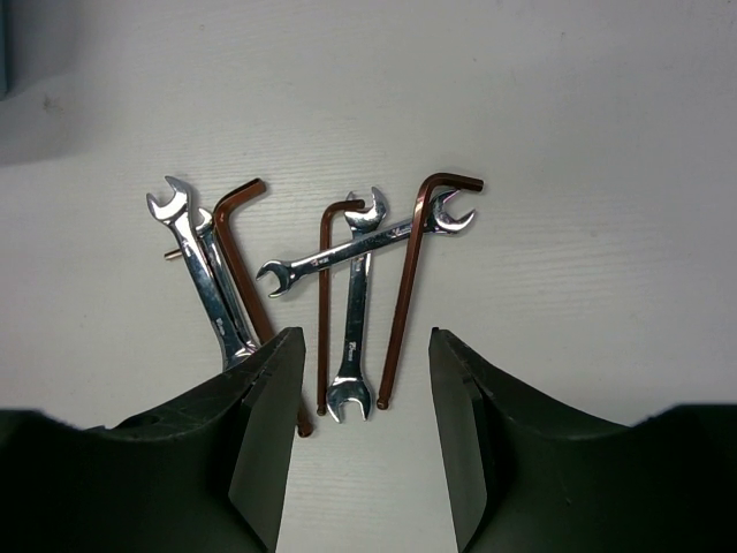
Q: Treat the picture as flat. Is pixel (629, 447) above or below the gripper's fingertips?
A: Below.
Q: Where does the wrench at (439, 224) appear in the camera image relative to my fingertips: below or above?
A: Above.
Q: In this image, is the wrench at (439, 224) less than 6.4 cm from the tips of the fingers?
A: No.
